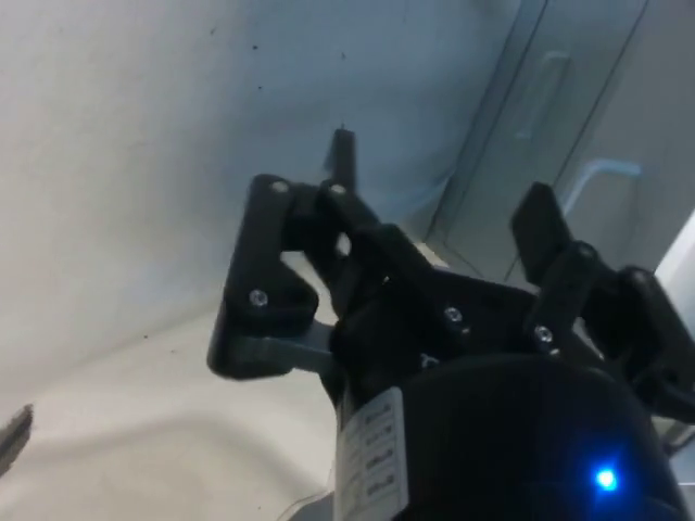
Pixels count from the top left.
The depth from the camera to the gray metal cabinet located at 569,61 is 48.7 cm.
